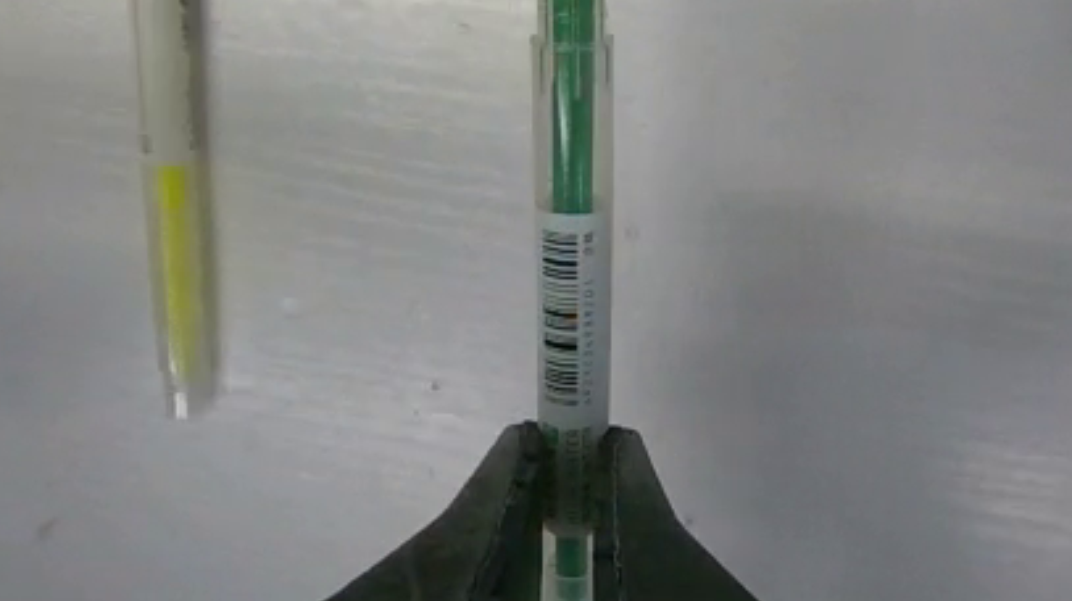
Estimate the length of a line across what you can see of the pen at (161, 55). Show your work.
Actual size: about 1.3 cm
Edges: (139, 57), (202, 53)
Apparent size = sqrt((202 - 139)^2 + (57 - 53)^2) = 63 px
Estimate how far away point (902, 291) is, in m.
0.200
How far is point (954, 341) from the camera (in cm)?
20.2
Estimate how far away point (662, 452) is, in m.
0.214
